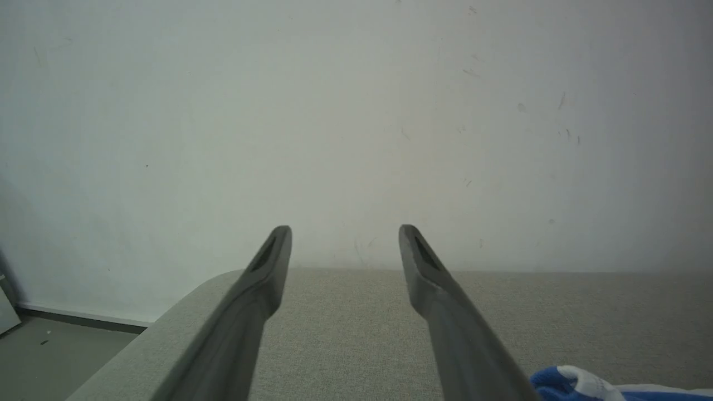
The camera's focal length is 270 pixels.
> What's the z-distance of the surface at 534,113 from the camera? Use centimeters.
45.2 cm
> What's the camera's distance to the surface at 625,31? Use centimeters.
38.7 cm
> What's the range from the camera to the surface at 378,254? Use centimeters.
62.5 cm
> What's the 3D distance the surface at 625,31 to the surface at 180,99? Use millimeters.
800 mm
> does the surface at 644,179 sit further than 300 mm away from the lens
yes
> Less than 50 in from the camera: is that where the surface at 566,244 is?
yes
